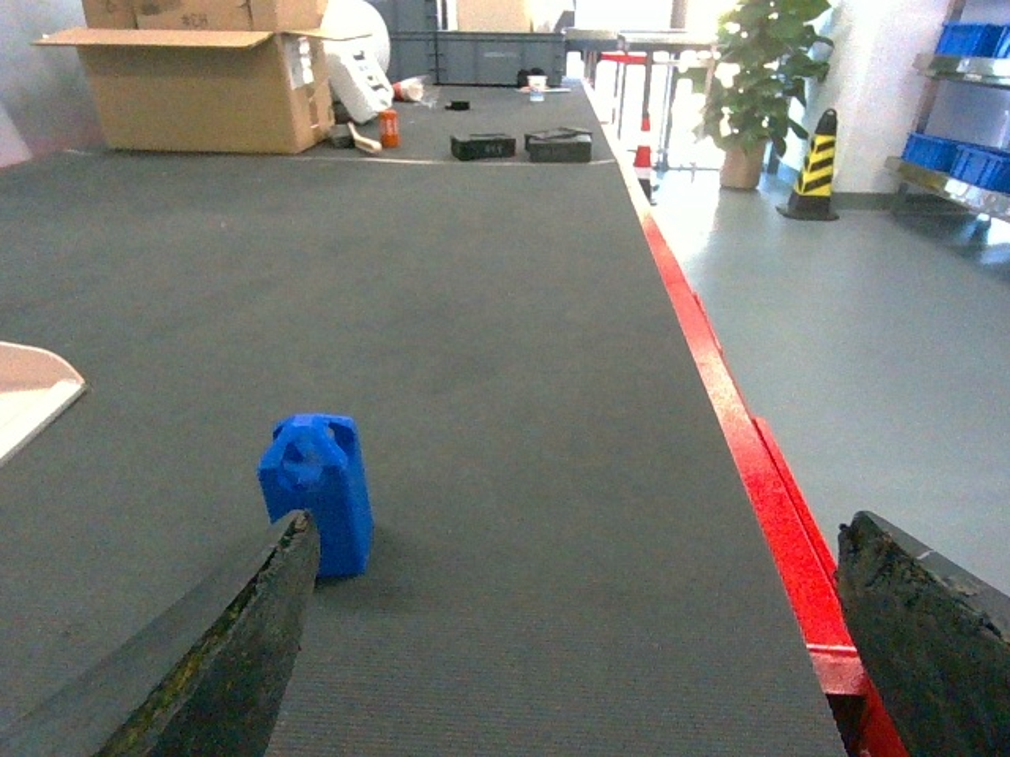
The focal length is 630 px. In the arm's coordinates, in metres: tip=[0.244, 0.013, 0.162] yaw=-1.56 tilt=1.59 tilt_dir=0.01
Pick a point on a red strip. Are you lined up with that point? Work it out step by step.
Red strip: at (744, 458)
Where the gripper would land if it went straight down: below the image
Error right in the image: about 0.157 m
Error up in the image: about 0.313 m
Image right, in the arm's axes = (cos(yaw), sin(yaw)) = (cos(-1.56), sin(-1.56)) = (0.011, -1.000)
Image up, in the arm's axes = (-sin(yaw), cos(yaw)) = (1.000, 0.011)
Move = error right * image right + error up * image up = 0.157 * (0.011, -1.000) + 0.313 * (1.000, 0.011) = (0.315, -0.154) m
Goal = tip + move = (0.244, 0.013) + (0.315, -0.154) = (0.559, -0.141) m
Distance to move = sqrt(0.315^2 + (-0.154)^2) = 0.351 m
Lined up (within 0.02 m)? 0.351 >= 0.02, so no
